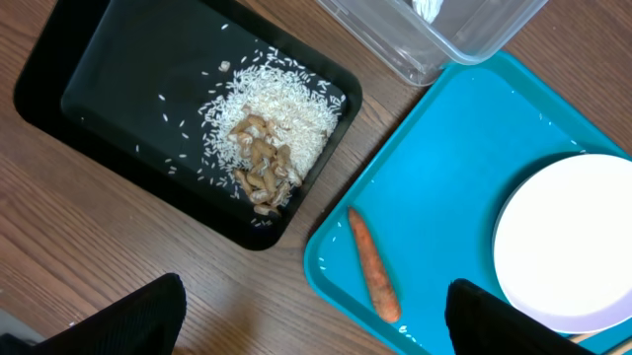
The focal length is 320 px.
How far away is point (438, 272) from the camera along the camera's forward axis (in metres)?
0.344

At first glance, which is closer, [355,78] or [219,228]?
[355,78]

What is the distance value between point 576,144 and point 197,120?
390 millimetres

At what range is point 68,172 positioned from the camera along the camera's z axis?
32.8 centimetres

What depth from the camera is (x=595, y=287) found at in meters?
0.345

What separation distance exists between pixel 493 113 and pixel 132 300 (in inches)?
13.72

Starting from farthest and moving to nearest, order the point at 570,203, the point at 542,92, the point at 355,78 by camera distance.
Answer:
the point at 570,203 → the point at 542,92 → the point at 355,78

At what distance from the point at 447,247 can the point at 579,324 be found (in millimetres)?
168

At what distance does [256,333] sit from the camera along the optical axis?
0.352 metres

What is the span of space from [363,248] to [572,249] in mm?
227

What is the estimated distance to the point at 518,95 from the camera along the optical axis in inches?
12.70

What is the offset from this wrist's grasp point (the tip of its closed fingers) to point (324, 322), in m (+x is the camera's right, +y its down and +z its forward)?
(0.009, 0.125, 0.256)

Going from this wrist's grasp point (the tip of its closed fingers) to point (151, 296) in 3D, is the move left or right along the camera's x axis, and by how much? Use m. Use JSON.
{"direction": "left", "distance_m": 0.039}

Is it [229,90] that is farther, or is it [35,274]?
[35,274]

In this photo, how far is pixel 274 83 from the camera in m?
0.315

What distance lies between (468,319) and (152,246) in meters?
0.336

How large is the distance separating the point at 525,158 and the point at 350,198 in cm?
18.8

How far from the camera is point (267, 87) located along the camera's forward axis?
0.315 metres

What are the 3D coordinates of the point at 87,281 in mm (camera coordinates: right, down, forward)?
(-248, 112, 343)

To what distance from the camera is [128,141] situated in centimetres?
32.2

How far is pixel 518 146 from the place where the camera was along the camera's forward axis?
12.95 inches

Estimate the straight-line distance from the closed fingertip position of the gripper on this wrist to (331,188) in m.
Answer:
0.240

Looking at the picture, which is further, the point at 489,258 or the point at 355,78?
the point at 489,258

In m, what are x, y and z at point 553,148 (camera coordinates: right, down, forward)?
(0.245, -0.031, 0.329)

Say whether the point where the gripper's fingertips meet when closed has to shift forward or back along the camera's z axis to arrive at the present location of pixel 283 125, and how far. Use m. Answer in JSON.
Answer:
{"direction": "forward", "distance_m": 0.212}

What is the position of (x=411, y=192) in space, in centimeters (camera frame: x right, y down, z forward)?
(9.8, 1.5, 33.3)

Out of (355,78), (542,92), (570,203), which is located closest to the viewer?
(355,78)
